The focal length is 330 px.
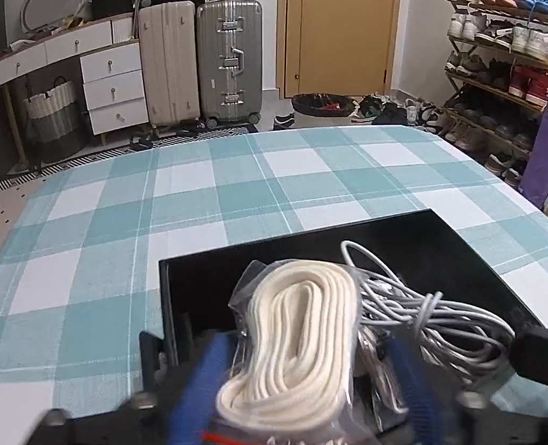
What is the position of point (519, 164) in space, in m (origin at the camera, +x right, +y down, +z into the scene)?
(1.146, -0.304, 1.219)

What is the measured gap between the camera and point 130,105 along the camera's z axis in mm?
1631

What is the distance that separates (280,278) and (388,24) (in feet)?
8.692

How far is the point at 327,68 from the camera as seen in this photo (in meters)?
2.247

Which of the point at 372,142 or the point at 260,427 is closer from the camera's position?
the point at 260,427

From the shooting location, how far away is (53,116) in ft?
4.862

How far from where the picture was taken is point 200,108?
1783mm

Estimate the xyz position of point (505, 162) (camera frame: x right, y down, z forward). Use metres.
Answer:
(1.096, -0.316, 1.276)

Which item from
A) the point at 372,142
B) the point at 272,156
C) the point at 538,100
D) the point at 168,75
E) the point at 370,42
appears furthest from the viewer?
the point at 370,42

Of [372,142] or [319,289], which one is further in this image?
[372,142]

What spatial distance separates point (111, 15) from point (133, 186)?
1.609 metres

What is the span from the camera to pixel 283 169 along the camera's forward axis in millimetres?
416

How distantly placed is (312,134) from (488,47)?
1.313 m

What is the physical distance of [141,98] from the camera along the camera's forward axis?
1.629 meters

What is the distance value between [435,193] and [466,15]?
1.512 meters

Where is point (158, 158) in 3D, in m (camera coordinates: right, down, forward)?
(-0.171, -0.096, 0.459)

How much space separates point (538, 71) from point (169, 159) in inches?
58.08

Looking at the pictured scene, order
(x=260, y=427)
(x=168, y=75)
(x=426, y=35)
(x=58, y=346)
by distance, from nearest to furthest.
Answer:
(x=260, y=427)
(x=58, y=346)
(x=168, y=75)
(x=426, y=35)

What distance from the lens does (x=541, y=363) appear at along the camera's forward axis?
0.069 m

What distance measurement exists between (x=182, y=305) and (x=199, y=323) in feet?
0.089

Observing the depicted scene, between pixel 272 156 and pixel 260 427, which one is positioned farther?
pixel 272 156

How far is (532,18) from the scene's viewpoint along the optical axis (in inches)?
33.76

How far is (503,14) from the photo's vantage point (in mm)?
1054
